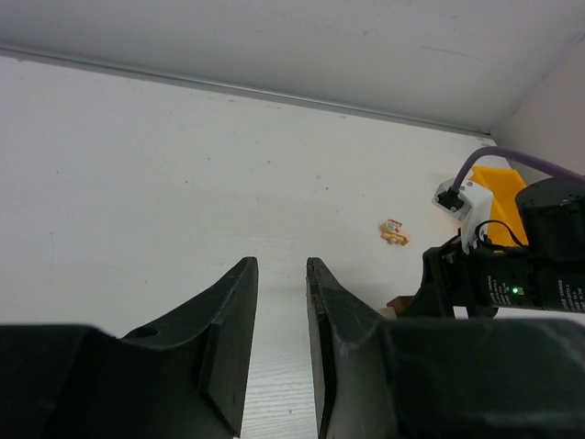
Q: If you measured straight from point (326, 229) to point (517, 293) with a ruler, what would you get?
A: ~28.5 cm
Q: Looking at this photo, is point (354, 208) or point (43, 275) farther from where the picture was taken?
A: point (354, 208)
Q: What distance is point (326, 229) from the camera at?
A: ~55.6 cm
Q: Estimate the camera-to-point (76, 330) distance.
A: ~3.4 cm
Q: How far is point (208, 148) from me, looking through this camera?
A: ~57.1 cm
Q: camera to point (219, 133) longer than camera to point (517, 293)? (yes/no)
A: yes
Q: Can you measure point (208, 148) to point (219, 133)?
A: ~4.1 cm
